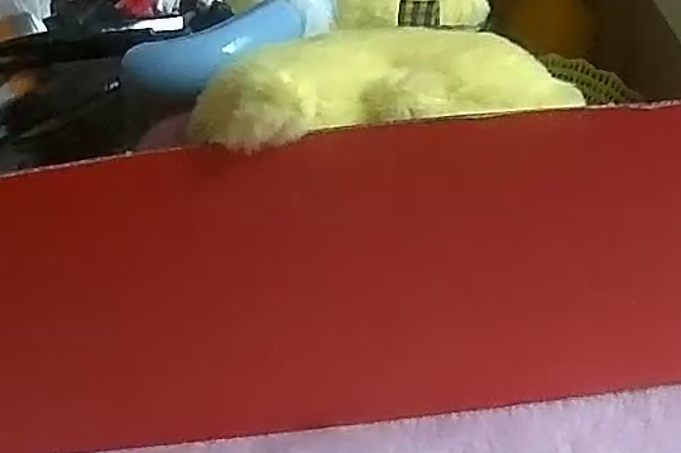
Prompt: Suppose each object is pasted where the other one was. Is the blue curved handle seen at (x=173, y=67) now to the left or right of the yellow plush toy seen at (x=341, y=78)?
Response: right

Prompt: If the image were spun half a turn in its own plane, would the yellow plush toy lie to the right or left of the blue curved handle?
Response: left

Prompt: Rotate the picture 90 degrees clockwise: which edge, bottom or top, is the box seen at (x=482, y=261) now closer to?
Response: bottom

